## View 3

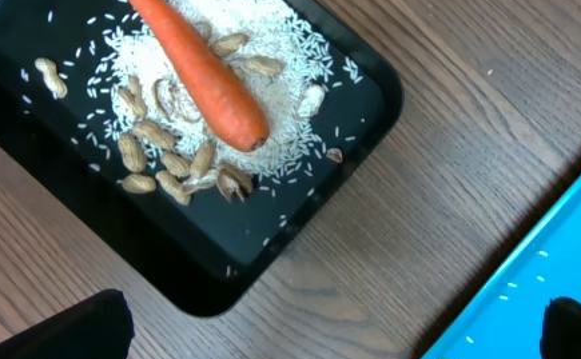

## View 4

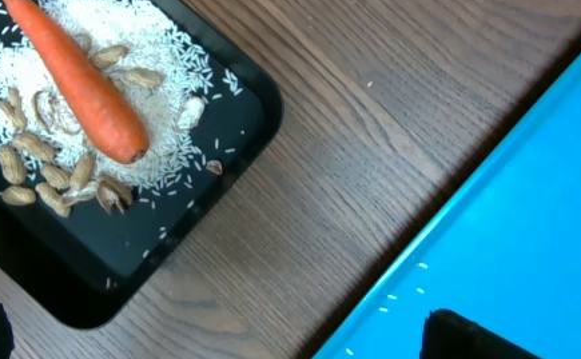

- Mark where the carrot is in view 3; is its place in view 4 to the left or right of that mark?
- left
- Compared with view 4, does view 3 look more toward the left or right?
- left
